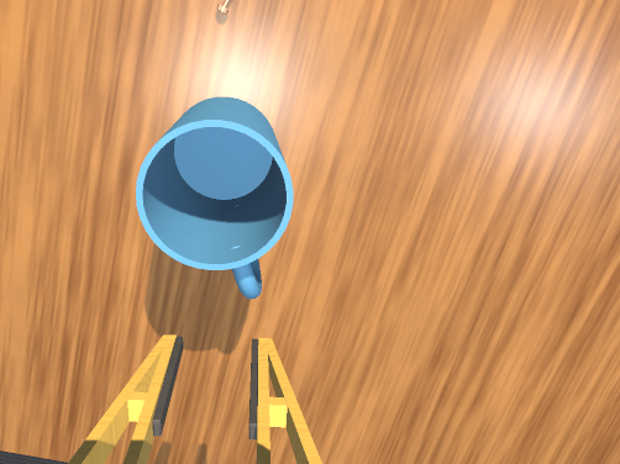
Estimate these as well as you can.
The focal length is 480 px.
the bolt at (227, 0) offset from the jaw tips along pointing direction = 7 in
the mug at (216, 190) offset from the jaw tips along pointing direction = 7 in
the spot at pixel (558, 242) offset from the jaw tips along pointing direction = 8 in
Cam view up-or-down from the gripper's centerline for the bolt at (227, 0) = up
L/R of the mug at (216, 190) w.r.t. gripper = left
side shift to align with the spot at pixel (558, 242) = right: 9 in
